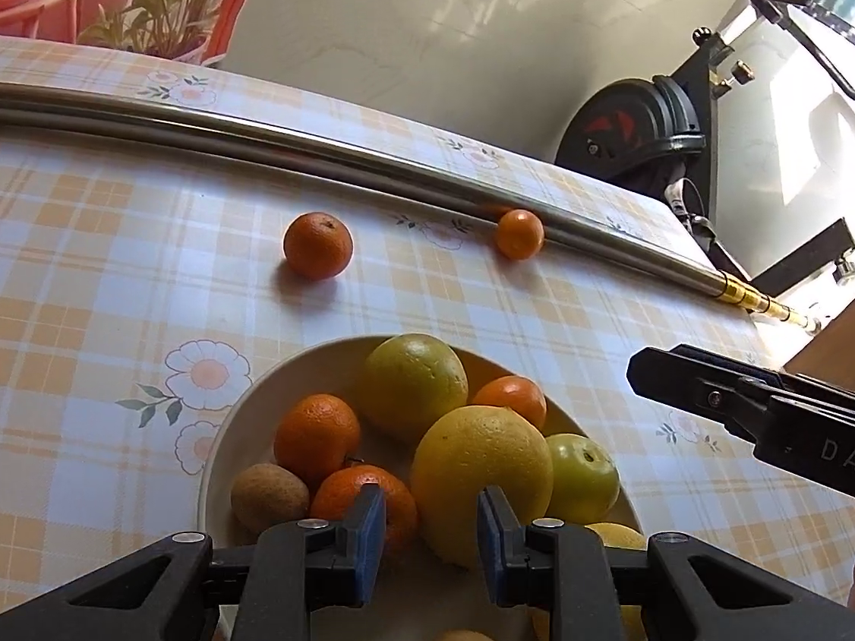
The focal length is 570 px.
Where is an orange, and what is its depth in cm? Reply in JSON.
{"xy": [318, 246], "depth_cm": 29.0}
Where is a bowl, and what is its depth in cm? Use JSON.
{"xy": [424, 595], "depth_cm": 21.0}
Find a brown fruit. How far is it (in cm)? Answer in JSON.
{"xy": [268, 496], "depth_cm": 18.6}
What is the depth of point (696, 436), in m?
0.373
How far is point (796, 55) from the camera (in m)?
1.080
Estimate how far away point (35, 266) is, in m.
0.227
